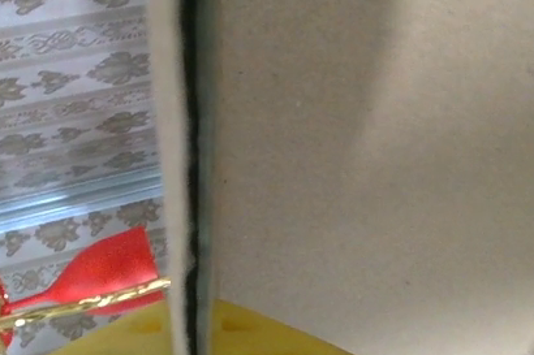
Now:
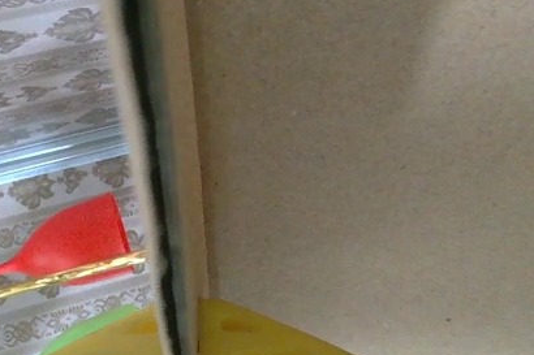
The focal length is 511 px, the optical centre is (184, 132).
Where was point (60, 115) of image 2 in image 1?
[90, 157]
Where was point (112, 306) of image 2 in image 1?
hidden
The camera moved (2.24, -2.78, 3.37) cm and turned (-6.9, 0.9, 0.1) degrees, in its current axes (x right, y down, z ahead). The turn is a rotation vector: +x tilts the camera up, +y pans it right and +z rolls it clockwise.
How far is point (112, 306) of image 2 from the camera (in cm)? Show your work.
Match in image 1: hidden, so can't triangulate
Depth: about 77.5 cm
